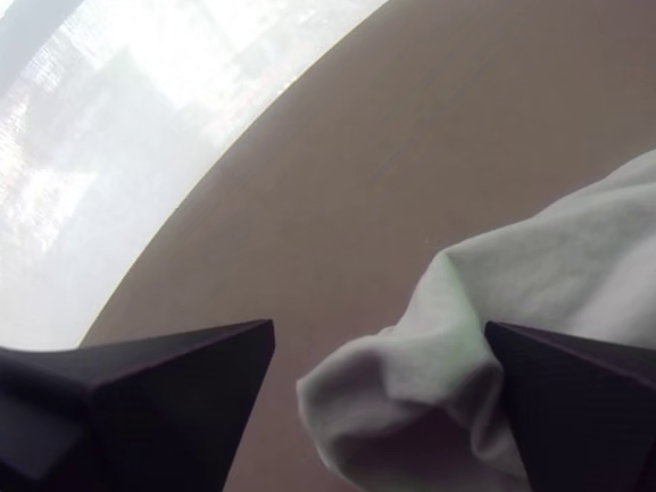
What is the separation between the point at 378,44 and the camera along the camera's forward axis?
0.801ft

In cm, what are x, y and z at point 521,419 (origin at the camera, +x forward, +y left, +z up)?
(8.3, -4.7, -4.5)

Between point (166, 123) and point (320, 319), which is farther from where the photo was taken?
point (166, 123)

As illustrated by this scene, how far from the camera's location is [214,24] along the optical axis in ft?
1.020

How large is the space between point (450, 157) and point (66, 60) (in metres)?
0.310

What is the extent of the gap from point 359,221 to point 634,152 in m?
0.147

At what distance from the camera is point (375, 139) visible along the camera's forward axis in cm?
21.0

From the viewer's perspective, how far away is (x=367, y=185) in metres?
0.200

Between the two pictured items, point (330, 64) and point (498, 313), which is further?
point (330, 64)

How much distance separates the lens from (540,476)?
71 millimetres

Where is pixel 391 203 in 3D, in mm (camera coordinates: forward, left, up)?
(190, -31, 21)

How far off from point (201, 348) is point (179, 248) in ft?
0.583

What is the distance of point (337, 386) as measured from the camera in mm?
112

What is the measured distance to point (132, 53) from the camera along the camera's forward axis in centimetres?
28.0

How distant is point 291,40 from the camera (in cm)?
29.3

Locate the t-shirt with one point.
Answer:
(655, 259)

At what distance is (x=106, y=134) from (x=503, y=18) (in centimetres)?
33.4

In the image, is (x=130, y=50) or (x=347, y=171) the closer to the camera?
(x=347, y=171)
